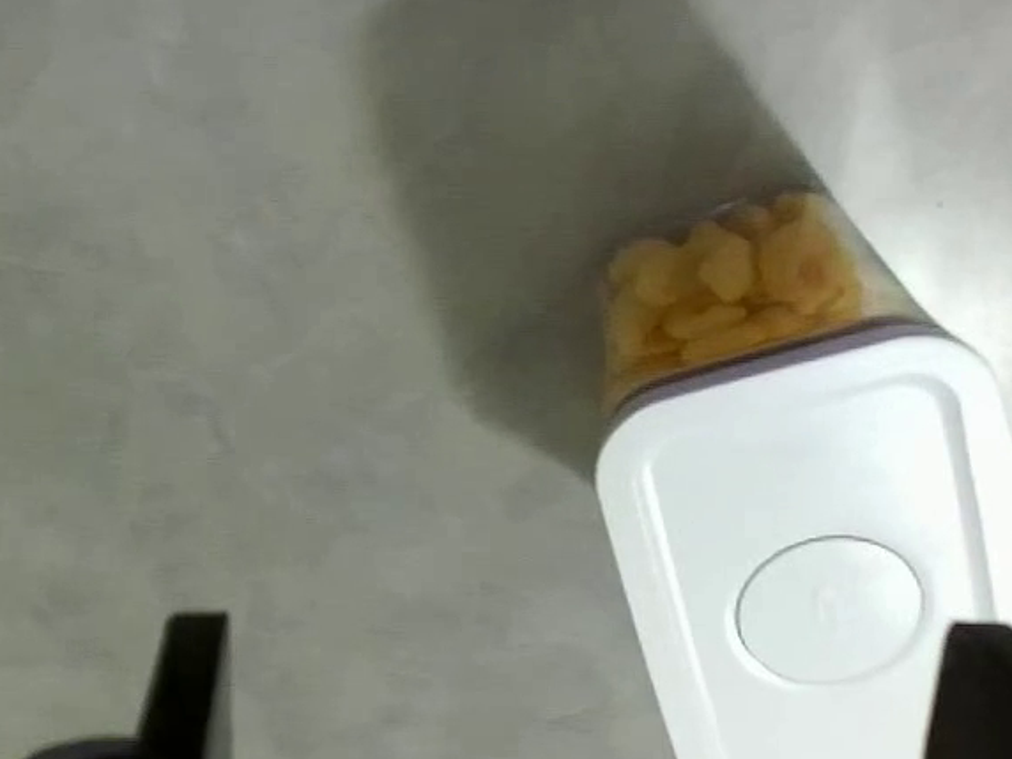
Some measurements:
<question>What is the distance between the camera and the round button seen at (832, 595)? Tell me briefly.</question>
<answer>Depth: 36.9 cm.</answer>
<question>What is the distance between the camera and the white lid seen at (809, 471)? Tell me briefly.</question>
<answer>Depth: 35.0 cm.</answer>
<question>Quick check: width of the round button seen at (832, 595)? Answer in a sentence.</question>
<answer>It measures about 5.1 cm.</answer>
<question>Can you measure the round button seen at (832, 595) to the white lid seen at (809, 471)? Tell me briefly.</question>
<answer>Close to 4.2 cm.</answer>
